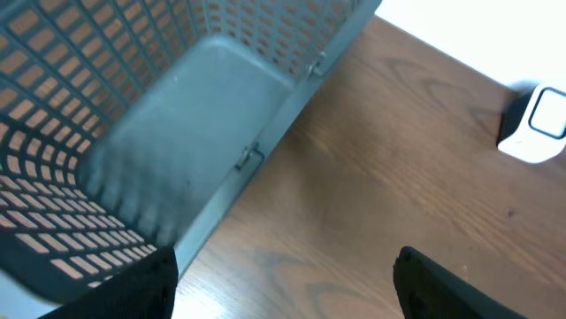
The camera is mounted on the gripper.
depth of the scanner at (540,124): 51 centimetres
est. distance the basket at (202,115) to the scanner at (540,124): 60 centimetres
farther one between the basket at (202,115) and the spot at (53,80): The basket at (202,115)
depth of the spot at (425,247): 49 centimetres
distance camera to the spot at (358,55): 60 centimetres
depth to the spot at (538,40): 52 centimetres
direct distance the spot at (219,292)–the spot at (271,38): 42 centimetres
